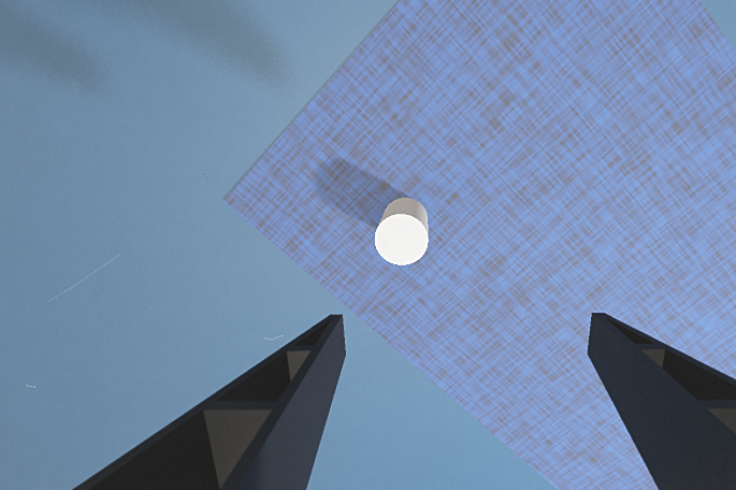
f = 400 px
Out of the point at [385, 205] and the cylinder at [402, 232], which is closer to the end effector?

the cylinder at [402, 232]

Along the line the hand is pointing, how far ahead of the fingertips does the point at [29, 236] lie?

0.135 meters

How much lateral travel brings the tool tip in line with the point at [29, 236]?

left by 0.278 meters

side-to-side offset of the point at [226, 183] from fingertips

left by 0.143 meters

How far is it, along the gripper's heading, from the fingertips to the point at [226, 183]?

0.137 meters

you need to point at the point at [226, 183] - up or down in your camera picture?

up

